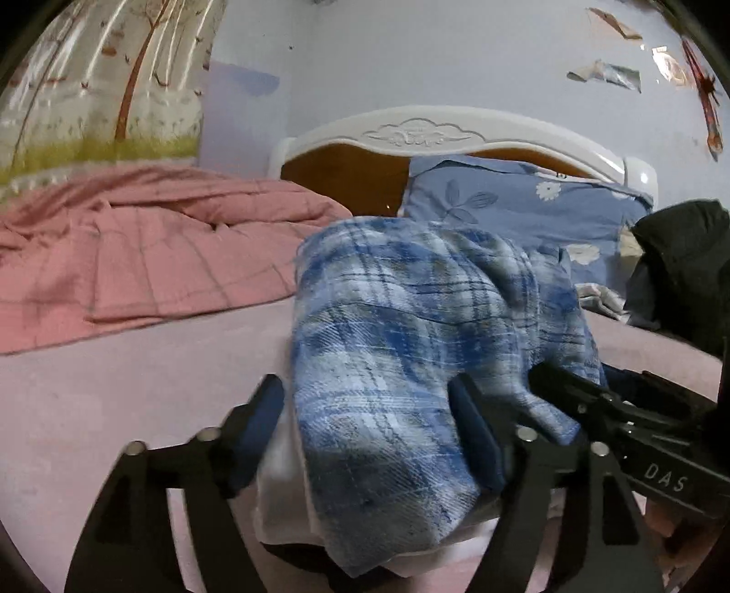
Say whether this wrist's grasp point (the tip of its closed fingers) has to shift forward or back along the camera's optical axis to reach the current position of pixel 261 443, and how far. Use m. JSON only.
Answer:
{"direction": "back", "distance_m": 0.047}

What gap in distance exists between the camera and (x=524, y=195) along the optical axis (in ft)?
1.848

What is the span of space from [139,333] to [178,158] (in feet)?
2.619

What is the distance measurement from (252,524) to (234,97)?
1.402 m

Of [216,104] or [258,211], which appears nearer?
[258,211]

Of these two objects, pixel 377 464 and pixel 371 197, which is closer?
pixel 377 464

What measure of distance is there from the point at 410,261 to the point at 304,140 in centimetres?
116.4

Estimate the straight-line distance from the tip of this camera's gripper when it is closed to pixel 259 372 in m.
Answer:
0.205

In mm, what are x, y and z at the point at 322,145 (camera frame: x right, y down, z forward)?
(-164, -640, 992)

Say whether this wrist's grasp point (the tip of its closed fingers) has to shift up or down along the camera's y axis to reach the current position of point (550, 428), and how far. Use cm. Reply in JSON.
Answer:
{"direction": "down", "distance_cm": 2.3}

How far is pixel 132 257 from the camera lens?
0.326 metres

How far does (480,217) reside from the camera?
2.002 ft

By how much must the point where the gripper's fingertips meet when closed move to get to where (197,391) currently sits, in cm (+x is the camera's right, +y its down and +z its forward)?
(-16.9, 5.4, 11.1)

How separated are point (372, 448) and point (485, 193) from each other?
685mm

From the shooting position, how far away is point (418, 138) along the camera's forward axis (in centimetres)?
76.8

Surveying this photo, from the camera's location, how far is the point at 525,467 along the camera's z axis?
0.057 metres

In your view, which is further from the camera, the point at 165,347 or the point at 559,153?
the point at 559,153

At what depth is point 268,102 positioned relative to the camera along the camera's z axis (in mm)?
1042

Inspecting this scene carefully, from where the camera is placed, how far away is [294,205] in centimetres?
62.7

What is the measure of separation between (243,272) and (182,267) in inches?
4.42

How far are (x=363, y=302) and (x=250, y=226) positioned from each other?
0.518 meters

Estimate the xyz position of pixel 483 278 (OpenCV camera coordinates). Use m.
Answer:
(0.068, -0.015, 0.148)

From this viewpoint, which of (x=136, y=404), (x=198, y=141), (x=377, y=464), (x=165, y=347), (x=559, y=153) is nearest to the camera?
(x=377, y=464)

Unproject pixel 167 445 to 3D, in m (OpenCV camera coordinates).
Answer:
(-0.163, 0.118, 0.170)

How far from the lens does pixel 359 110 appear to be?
90.7 centimetres

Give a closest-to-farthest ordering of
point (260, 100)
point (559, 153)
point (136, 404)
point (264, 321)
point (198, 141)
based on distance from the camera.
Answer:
1. point (136, 404)
2. point (264, 321)
3. point (559, 153)
4. point (198, 141)
5. point (260, 100)

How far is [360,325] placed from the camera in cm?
12.5
